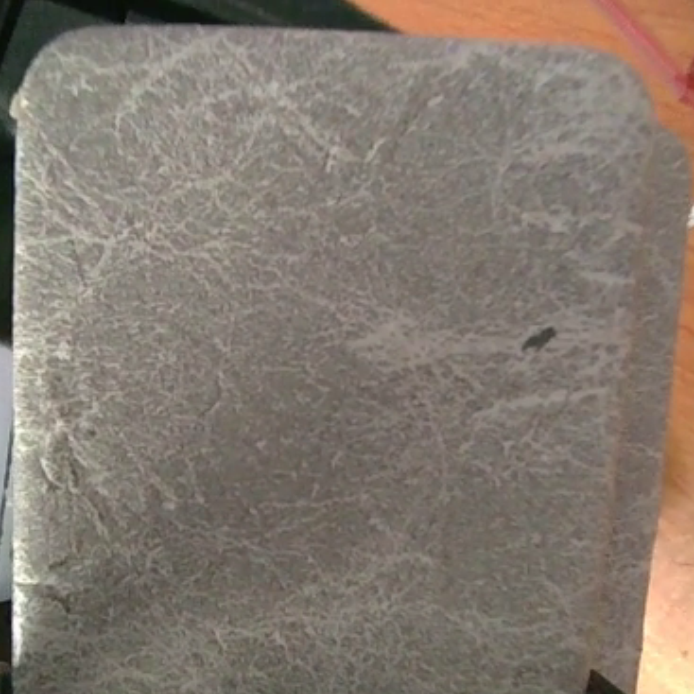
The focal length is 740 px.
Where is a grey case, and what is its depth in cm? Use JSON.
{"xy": [348, 280], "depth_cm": 7.2}
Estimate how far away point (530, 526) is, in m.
0.076
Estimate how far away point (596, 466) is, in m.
0.075
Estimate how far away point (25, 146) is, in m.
0.070
